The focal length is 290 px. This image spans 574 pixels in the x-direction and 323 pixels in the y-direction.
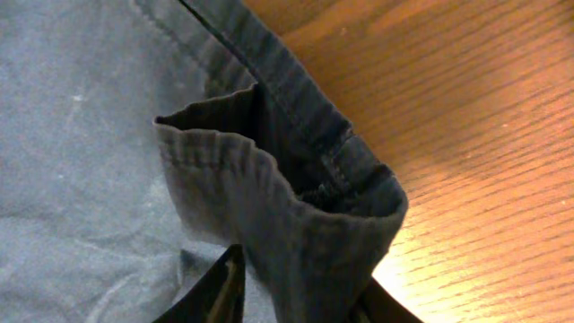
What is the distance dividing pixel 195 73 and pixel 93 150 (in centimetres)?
5.7

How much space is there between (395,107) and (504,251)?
75 millimetres

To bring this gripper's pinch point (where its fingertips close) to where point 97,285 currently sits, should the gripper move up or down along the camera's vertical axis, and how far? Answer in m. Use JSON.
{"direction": "down", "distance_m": 0.027}

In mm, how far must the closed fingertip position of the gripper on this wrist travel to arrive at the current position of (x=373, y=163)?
48

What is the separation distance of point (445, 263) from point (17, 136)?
0.189 metres

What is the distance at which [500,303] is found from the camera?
0.123m

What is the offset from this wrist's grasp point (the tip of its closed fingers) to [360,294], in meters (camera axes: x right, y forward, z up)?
(0.017, -0.032, 0.006)

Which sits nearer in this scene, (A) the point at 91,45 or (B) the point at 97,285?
(A) the point at 91,45

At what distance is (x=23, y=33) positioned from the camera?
0.111 meters

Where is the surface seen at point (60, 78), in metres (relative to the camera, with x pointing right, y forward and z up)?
(-0.089, 0.115, 0.033)

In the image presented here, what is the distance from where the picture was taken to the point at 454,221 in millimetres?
117

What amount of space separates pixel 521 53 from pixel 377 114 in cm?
5.2

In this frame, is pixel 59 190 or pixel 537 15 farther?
pixel 59 190

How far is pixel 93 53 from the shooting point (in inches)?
4.37

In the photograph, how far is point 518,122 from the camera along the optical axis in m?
0.105

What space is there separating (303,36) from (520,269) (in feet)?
0.421

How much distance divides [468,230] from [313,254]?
8.2cm

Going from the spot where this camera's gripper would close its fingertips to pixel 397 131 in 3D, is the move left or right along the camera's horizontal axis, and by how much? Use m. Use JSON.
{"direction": "right", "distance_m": 0.043}

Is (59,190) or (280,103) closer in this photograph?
(280,103)

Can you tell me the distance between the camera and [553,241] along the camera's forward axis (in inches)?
4.49

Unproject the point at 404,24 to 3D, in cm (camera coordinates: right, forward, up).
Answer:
(4.2, 10.1, 4.7)

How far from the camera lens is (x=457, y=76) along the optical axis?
10.3 cm

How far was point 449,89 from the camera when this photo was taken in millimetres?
105

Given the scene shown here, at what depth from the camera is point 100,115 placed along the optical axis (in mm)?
118

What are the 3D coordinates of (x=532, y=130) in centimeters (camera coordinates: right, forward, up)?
(9.0, 10.5, 1.1)
